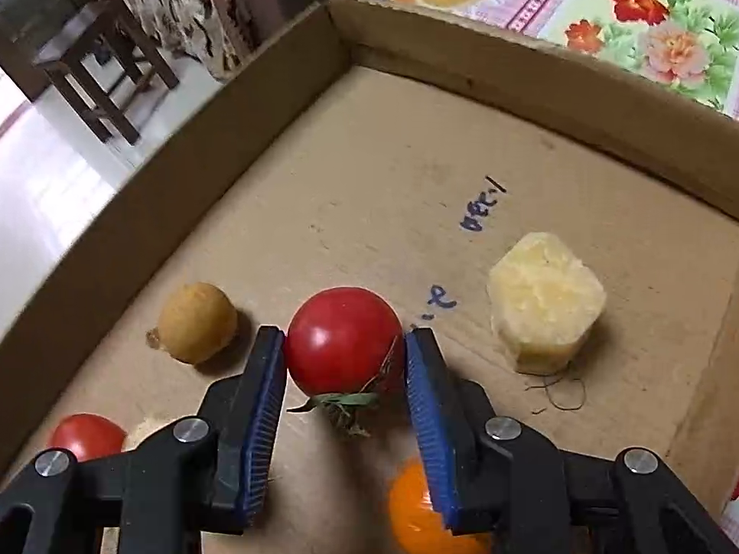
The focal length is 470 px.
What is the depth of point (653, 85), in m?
0.123
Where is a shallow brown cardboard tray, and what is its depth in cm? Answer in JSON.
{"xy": [559, 122], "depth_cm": 16.1}
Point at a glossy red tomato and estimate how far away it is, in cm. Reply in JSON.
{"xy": [343, 340], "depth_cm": 11.2}
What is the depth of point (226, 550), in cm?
11.8
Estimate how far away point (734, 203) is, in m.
0.119
